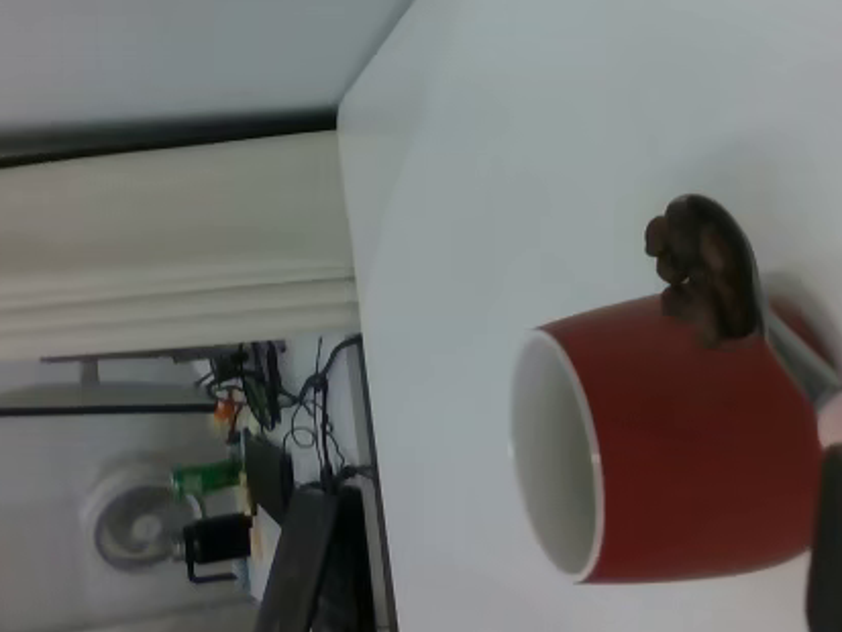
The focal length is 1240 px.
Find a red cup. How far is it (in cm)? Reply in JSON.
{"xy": [667, 451], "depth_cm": 35.6}
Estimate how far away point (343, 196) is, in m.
1.00
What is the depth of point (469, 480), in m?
0.77
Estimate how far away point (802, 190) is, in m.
0.40
